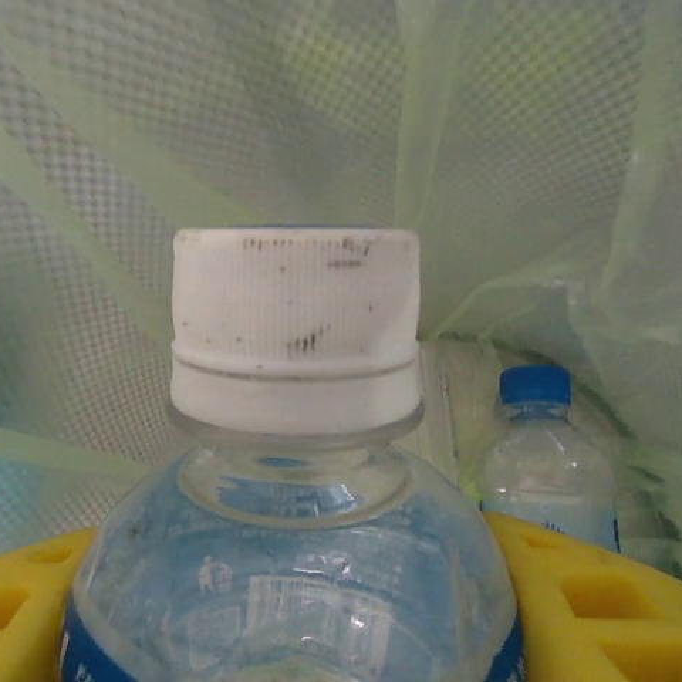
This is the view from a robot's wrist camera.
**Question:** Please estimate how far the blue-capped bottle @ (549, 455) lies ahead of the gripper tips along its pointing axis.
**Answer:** The forward distance from the fingertips along the gripper's axis to the blue-capped bottle @ (549, 455) is 5.3in.

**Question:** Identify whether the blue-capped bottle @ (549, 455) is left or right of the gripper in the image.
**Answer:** With the gripper as reference, the blue-capped bottle @ (549, 455) sits to the right.

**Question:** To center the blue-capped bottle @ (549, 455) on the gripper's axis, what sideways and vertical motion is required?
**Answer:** Aligning the claw with the blue-capped bottle @ (549, 455) in the gripper frame takes 4.8in right and 3.2in down.

